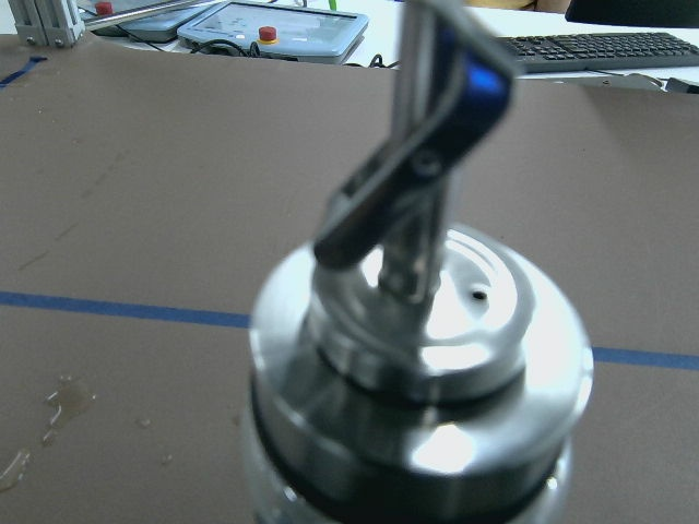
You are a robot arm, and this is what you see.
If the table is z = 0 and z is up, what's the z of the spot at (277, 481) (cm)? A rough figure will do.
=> About 10 centimeters
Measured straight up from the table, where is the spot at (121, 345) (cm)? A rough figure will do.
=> About 0 centimeters
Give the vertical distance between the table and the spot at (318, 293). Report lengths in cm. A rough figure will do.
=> About 13 centimeters
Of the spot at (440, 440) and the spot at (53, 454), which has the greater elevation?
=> The spot at (440, 440)
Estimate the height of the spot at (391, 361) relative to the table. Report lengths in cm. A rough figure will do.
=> About 13 centimeters
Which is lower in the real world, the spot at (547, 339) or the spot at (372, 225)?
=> The spot at (547, 339)
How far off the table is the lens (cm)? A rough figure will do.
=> About 22 centimeters
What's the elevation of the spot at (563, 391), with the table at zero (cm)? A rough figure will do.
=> About 12 centimeters
